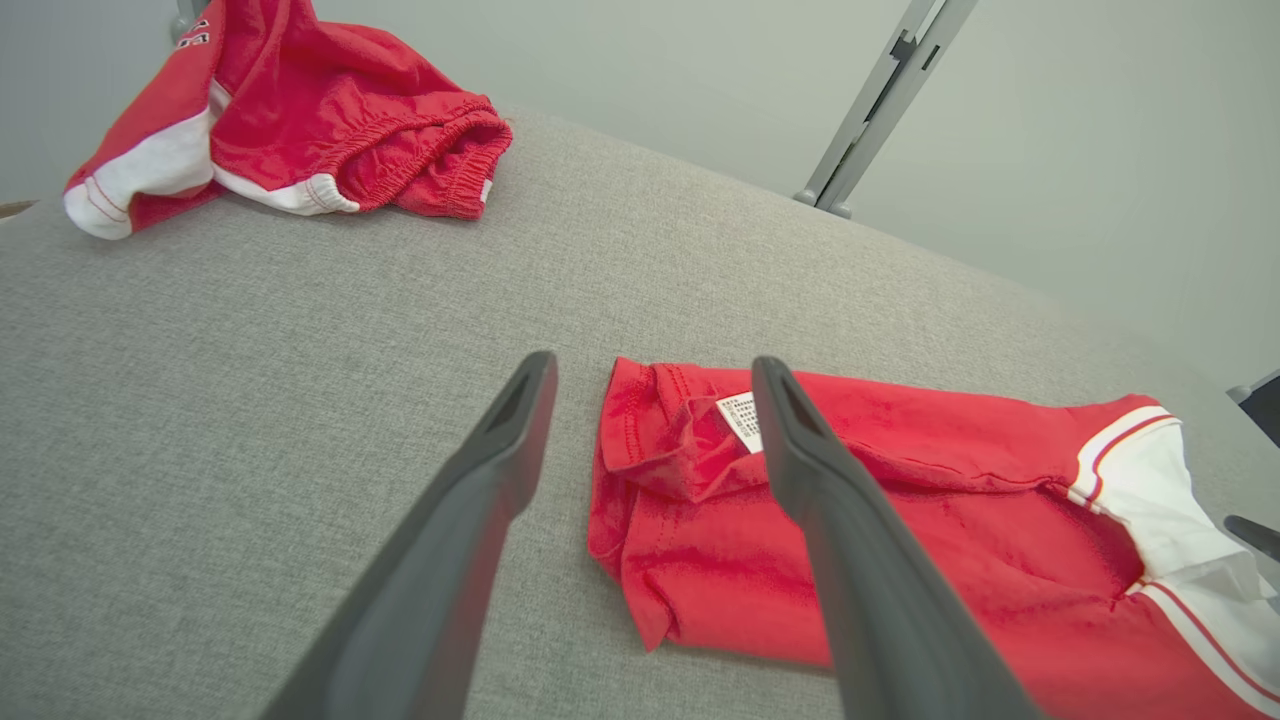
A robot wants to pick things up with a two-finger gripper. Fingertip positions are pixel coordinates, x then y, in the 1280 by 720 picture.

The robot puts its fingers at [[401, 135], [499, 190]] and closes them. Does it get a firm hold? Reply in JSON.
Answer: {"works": false, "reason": "slips"}

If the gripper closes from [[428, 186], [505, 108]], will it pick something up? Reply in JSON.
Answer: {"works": true}

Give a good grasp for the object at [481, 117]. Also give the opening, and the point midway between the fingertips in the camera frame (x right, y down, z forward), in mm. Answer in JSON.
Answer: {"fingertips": [[428, 183], [506, 110]], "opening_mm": 85, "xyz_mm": [-103, -121, 292]}

